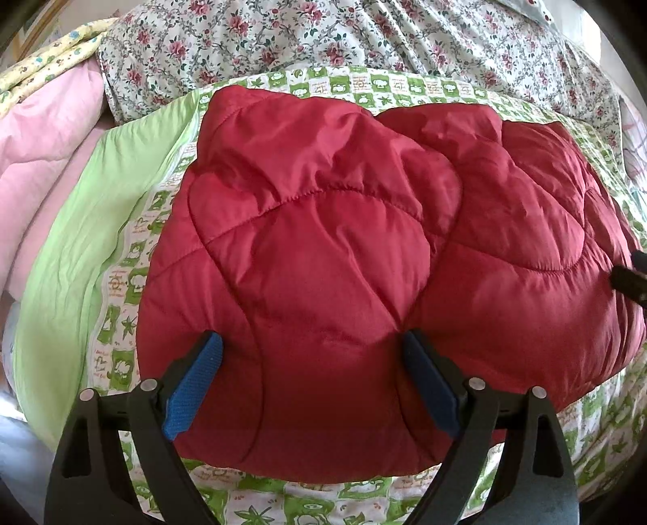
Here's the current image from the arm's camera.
> Guess how far point 386,287 is from the lens. In mm, please.
roughly 107 mm
> Identify the one closer to the camera: point 123,269 or point 496,343.
point 496,343
> How far does the camera sit from point 342,339 (mm)?
roughly 101 mm
> In this image, which is closer: point 227,404 or point 117,359?
point 227,404
> From the camera, how far is point 239,438 (mm)?
roughly 89 mm
> How distant is point 123,269 from point 386,287 (mm)?
roughly 294 mm
